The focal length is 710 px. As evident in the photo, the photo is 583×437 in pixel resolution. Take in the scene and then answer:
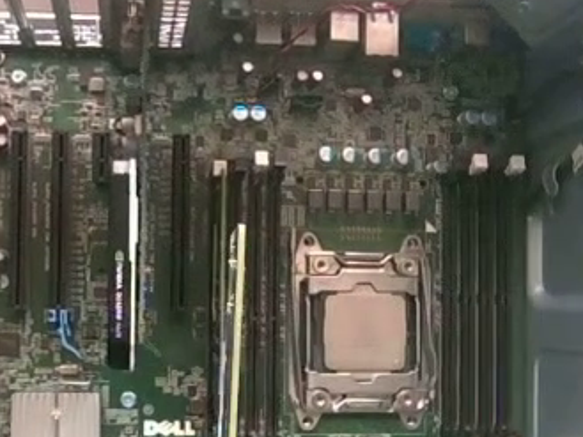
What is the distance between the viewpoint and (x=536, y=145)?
0.401 m

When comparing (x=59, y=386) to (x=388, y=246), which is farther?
(x=388, y=246)

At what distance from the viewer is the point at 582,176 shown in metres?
0.368

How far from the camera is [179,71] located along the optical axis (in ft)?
1.222

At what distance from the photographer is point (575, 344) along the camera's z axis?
359mm

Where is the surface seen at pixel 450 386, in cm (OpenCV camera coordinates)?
(8.4, 9.0, 38.3)

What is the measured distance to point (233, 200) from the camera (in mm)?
365

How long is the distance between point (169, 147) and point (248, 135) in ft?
0.139

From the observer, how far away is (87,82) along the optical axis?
14.13 inches

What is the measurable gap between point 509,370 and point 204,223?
0.594ft

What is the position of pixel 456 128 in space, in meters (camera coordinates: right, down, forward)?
(0.086, -0.047, 0.402)

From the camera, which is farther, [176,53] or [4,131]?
[176,53]

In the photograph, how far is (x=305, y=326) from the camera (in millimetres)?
364

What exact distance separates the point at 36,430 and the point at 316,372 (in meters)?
0.144

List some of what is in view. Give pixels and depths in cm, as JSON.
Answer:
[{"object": "CPU socket", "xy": [362, 333], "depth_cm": 36.9}]

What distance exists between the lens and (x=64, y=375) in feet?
1.111

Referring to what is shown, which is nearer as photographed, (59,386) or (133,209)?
(133,209)

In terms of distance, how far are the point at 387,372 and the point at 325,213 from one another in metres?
0.089
